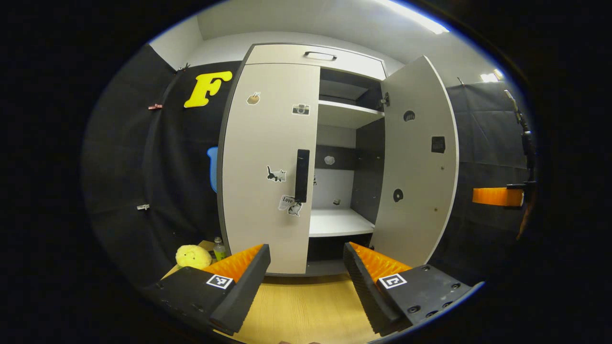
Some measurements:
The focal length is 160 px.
Input: Which of the yellow plush toy at 192,256 and the spot at pixel 241,168 is at the greater distance from the camera?
Output: yellow plush toy at 192,256
Input: Compute the depth of the spot at pixel 325,256 in camera coordinates. I need it in millimeters.
Output: 574
Input: Would you say the small bottle at 219,248 is behind the shoe cabinet at 267,162, depth-wise, from the camera's view? Write 1 for yes and 0 for no.
Output: 1
Input: Can you measure the small bottle at 219,248 to the shoe cabinet at 267,162, in millimeters?
Output: 493
